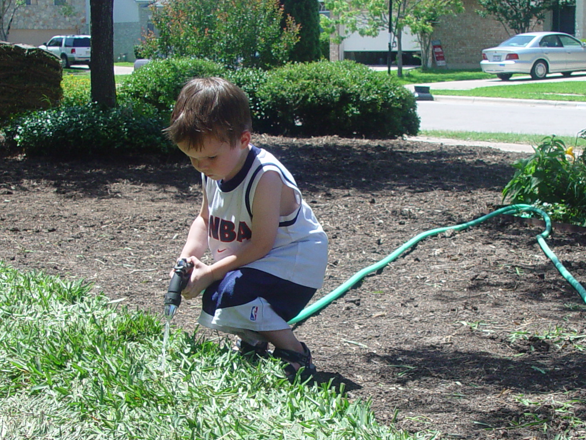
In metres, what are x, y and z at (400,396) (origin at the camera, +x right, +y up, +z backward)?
(0.43, -0.70, -3.71)

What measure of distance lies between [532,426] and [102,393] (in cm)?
158

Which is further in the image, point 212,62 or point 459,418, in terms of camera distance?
point 212,62

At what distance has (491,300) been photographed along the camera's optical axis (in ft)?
16.8

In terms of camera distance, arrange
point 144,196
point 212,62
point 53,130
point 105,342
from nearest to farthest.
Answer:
point 105,342 < point 144,196 < point 53,130 < point 212,62

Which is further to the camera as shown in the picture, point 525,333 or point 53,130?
point 53,130

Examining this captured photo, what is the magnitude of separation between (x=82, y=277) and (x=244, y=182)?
2.28 meters

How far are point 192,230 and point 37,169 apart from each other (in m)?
6.73

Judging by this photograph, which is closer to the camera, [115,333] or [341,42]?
[115,333]

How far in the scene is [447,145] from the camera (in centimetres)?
1263

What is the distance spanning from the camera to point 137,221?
7.61 meters

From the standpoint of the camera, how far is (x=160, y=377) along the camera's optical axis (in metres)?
3.60

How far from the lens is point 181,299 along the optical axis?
415cm

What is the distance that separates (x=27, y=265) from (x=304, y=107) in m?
8.04

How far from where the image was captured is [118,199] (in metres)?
8.65

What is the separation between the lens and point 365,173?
9.97 metres

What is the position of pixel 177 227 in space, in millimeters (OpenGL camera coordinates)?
(-888, -60, -7357)

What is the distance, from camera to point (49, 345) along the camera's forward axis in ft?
13.2

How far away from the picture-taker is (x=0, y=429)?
3.25 metres

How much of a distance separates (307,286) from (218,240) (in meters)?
0.43

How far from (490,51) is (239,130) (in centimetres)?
3116

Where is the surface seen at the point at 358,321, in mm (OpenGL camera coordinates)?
(340, -523, -4839)

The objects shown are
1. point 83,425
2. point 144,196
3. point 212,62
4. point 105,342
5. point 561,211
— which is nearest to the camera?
point 83,425
